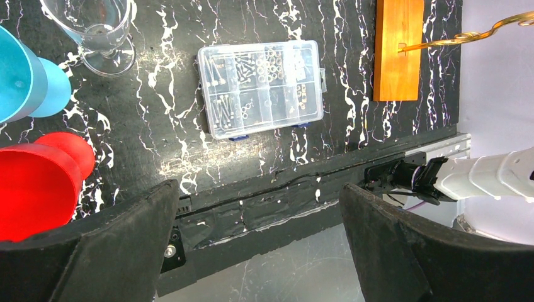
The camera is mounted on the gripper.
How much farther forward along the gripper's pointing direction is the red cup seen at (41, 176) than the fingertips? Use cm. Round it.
6
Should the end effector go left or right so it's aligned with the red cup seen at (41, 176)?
left
